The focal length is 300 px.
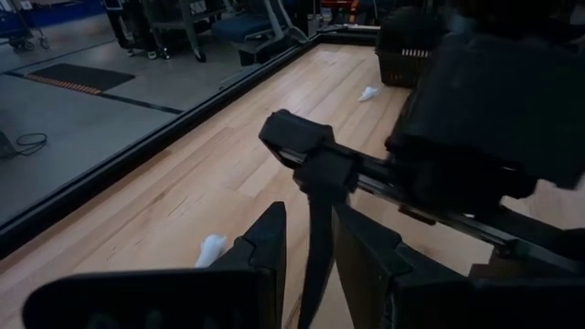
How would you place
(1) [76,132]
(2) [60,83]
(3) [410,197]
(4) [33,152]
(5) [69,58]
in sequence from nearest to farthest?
1. (3) [410,197]
2. (4) [33,152]
3. (1) [76,132]
4. (2) [60,83]
5. (5) [69,58]

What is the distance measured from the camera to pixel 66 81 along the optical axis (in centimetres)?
311.5

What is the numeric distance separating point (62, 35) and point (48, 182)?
3683 mm

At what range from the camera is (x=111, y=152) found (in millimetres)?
1947

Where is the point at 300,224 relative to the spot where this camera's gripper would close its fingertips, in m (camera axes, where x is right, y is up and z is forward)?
(-0.005, -0.030, 0.145)

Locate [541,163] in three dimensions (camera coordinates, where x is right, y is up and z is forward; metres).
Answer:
(0.070, 0.001, 0.083)

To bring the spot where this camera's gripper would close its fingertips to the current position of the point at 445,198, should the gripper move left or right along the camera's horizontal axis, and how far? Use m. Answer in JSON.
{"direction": "right", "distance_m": 0.051}

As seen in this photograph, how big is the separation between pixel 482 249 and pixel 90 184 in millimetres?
361

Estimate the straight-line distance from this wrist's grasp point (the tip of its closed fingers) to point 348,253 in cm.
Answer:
2.5

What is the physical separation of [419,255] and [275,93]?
439 millimetres

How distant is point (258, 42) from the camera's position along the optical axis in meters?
2.31

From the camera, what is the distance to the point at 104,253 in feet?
0.79

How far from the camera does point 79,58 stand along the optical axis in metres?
3.75

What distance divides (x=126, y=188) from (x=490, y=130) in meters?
0.32

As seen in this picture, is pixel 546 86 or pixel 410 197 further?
pixel 410 197

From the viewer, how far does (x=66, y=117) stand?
2.42m

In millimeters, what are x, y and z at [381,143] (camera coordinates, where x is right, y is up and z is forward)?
(101, 28, 344)

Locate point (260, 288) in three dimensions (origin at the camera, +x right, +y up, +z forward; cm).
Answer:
(-0.4, -1.5, 3.6)

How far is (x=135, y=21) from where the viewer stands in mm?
3351

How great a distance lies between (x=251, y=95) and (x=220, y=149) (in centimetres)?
15.8

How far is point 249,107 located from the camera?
0.45 meters

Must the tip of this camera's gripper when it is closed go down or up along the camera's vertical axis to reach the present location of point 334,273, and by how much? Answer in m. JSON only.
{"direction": "down", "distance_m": 0.058}

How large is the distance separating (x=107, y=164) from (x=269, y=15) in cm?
213.4

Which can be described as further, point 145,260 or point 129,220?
point 129,220

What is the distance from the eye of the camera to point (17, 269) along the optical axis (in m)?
0.23

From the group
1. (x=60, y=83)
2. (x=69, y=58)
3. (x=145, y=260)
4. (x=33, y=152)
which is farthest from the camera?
(x=69, y=58)

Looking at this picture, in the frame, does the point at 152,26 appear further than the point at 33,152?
Yes
